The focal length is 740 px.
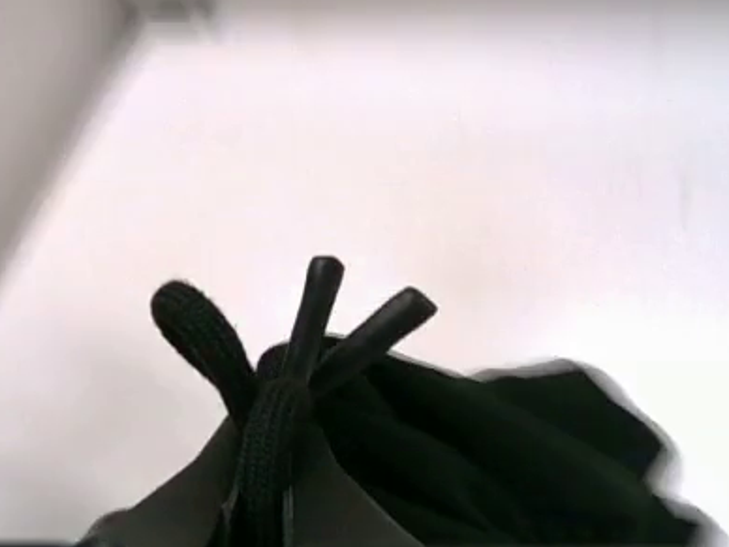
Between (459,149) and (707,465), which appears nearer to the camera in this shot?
(707,465)

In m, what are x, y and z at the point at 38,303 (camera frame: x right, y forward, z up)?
(-0.359, 0.784, -0.033)

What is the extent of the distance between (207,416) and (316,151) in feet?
0.892

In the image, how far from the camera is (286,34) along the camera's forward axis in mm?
813

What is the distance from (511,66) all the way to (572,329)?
0.257 metres

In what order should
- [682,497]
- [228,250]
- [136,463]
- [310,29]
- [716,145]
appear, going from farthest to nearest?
[310,29] → [228,250] → [136,463] → [716,145] → [682,497]

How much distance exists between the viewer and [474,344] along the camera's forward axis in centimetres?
56.0

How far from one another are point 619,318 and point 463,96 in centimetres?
25.5

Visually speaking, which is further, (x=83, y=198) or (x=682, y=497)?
(x=83, y=198)

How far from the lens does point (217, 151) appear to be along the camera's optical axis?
0.774 meters

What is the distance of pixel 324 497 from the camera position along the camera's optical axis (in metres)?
0.091

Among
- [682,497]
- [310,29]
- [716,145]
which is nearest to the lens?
[682,497]

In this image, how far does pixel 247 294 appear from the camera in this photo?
67.1 cm

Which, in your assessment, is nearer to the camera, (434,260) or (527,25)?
(434,260)

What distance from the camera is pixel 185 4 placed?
92.5cm

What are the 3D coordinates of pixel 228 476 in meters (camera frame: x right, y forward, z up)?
(-0.019, 0.098, -0.028)

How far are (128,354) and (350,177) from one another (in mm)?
272

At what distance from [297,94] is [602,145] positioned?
314 mm

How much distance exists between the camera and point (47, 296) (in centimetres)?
78.5

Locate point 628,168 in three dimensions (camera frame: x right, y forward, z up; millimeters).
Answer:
(199, 579, 79)

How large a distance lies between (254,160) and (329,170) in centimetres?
9.3

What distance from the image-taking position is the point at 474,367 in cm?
55.2

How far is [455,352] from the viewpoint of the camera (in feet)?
1.849
